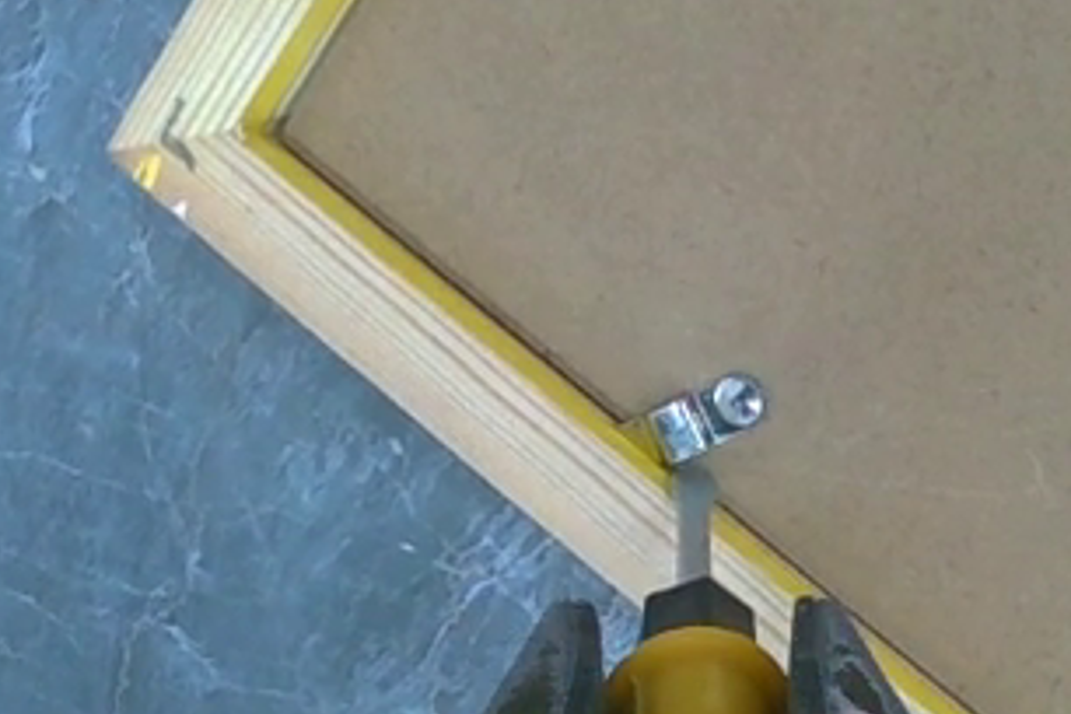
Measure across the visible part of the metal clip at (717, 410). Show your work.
Actual size ≈ 1.7 cm
Edges: (657, 443), (762, 386)
Size in the image = √((762 − 657)² + (443 − 386)²) = 119 px
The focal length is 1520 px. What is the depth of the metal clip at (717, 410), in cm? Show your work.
Depth = focal length × actual size / size in the image = 1520 × 1.7 / 119 = 21.7 cm
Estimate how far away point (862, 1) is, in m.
0.194
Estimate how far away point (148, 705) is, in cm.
25.1
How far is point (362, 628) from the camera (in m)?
0.238
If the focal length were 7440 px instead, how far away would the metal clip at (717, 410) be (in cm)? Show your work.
Depth = focal length × actual size / size in the image = 7440 × 1.7 / 119 = 106.3 cm
